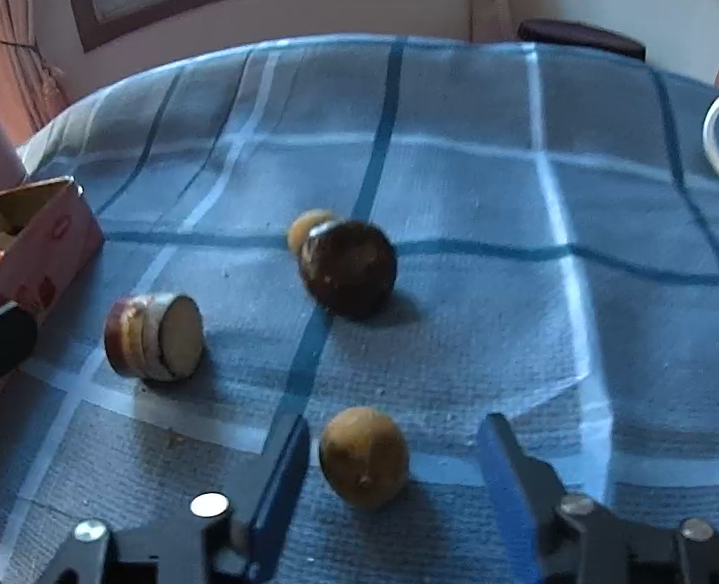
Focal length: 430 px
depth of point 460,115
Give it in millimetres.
273 mm
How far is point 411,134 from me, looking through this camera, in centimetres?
27.2 cm
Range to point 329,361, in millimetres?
159 mm
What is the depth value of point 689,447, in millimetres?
108 mm
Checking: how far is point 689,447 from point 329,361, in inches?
5.5 in
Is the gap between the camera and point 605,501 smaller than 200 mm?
Yes
